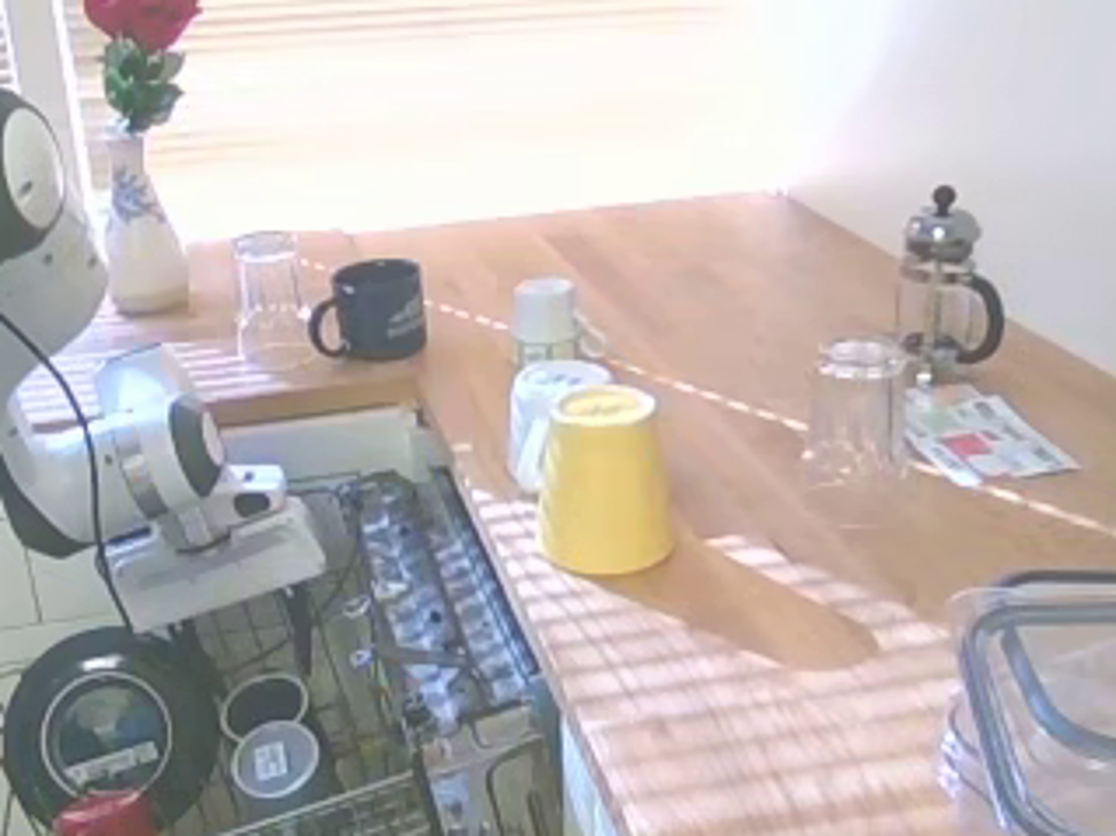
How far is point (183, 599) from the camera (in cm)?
126.7
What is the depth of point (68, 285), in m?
0.928
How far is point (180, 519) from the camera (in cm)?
121.3
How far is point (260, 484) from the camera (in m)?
1.229
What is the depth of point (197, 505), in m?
1.214
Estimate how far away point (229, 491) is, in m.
1.222
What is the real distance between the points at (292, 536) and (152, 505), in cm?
16.8
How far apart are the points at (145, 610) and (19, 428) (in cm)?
28.8
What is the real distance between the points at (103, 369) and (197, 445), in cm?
12.7
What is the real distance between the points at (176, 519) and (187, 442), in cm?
13.0
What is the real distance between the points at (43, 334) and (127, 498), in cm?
19.9
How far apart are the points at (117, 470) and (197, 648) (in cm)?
26.2
